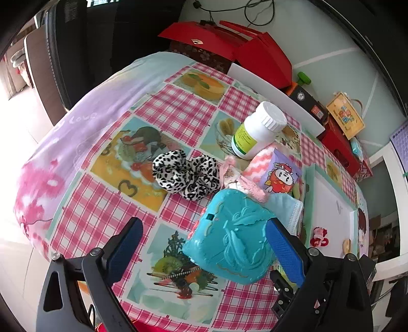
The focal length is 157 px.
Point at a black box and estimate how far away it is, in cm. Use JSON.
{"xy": [306, 99], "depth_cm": 39.3}
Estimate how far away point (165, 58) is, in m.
0.344
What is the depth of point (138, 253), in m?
0.163
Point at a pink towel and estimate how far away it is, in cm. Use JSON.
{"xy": [257, 166], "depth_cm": 22.8}
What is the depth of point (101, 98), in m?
0.227
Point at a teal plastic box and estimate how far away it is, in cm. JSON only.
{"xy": [230, 235], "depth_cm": 12.1}
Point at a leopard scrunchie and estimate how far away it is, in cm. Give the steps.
Pixel: (185, 173)
Endpoints: (151, 167), (220, 183)
Apparent size = √((220 − 151)² + (183 − 167)²) = 71 px
Real size ≈ 9.2 cm
Distance from the camera = focal length × real size / apparent size = 157 × 9.2 / 71 = 20.3 cm
